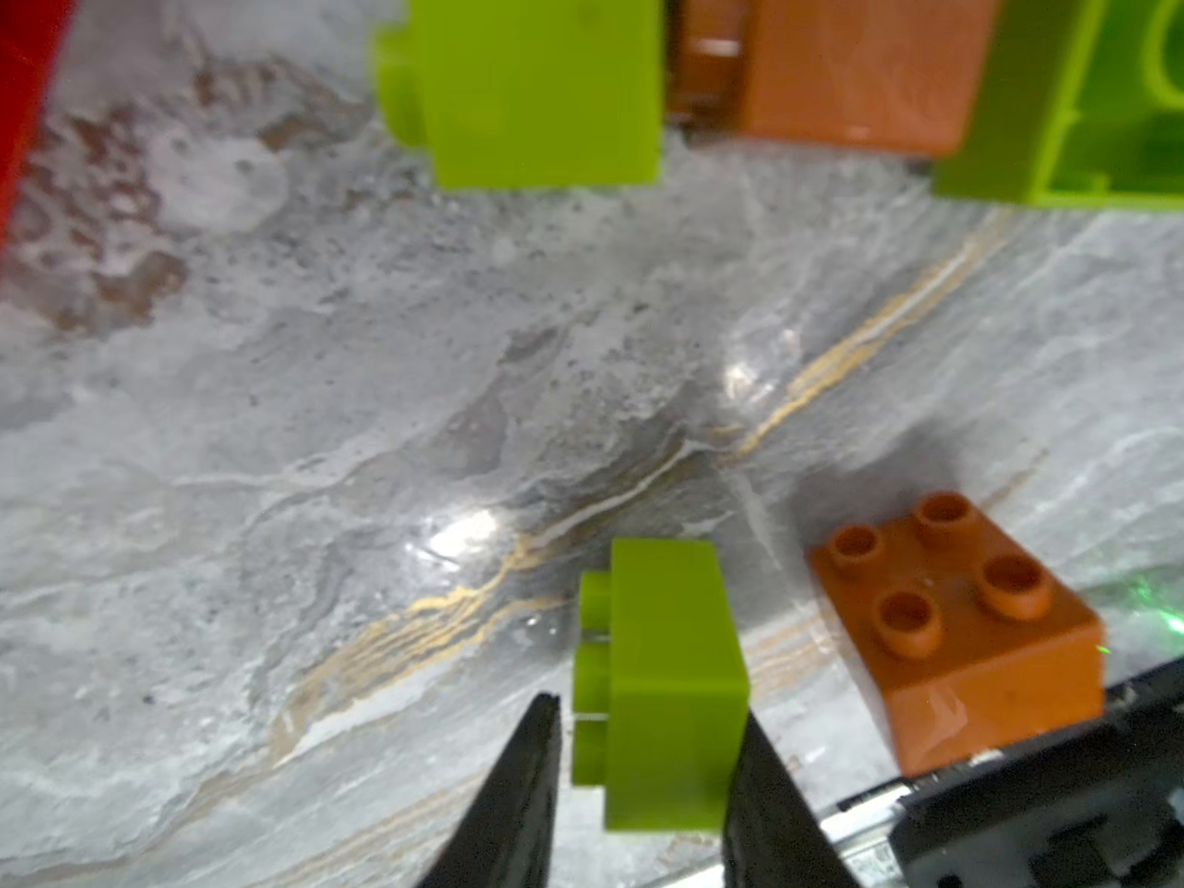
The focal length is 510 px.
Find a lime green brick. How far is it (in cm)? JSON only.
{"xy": [662, 687], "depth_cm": 7.1}
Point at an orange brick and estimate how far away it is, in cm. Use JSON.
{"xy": [974, 637], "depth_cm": 7.4}
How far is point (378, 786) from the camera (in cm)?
11.9
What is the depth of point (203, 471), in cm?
8.4
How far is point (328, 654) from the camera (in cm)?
10.2
